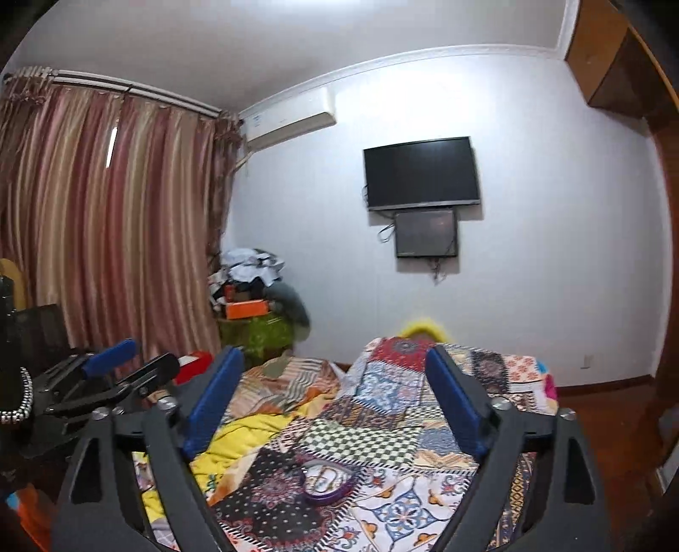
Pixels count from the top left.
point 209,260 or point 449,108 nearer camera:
point 449,108
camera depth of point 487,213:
1.36m
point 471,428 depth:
0.08m
